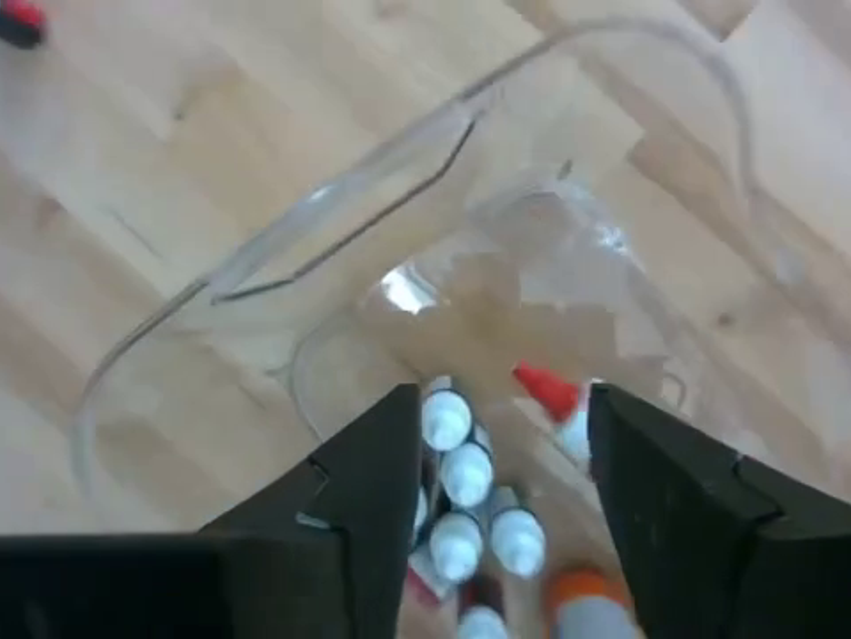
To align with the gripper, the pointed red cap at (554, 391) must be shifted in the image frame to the left.
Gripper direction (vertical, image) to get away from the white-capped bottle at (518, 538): up.
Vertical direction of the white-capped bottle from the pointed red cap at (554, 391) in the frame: down
